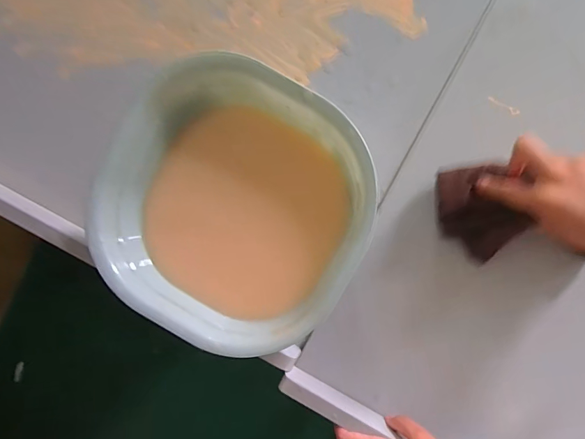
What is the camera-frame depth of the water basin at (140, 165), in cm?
39.2
